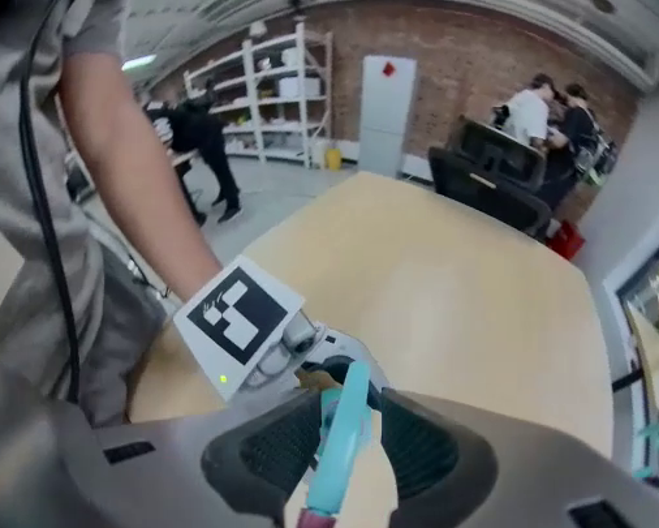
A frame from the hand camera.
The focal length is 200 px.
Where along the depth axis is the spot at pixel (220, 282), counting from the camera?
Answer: 0.14 m
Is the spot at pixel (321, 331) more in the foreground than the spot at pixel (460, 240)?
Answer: Yes
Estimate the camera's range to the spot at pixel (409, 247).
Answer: 0.46 m
